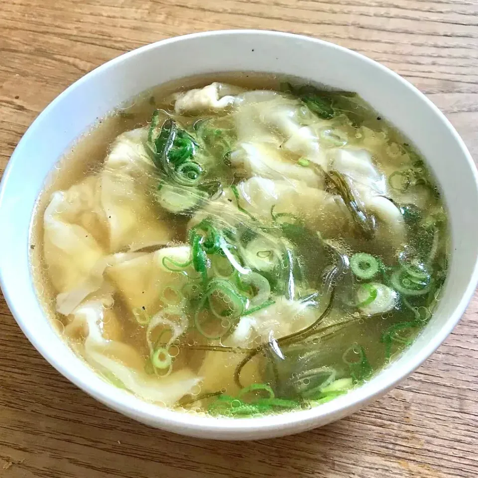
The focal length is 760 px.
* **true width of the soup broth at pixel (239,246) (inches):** 5.2
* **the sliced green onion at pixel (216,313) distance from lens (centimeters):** 23.2
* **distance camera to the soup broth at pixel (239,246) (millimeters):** 242
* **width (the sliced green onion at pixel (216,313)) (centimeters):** 1.3
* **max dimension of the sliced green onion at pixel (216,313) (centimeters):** 1.8
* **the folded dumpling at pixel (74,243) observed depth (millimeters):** 246
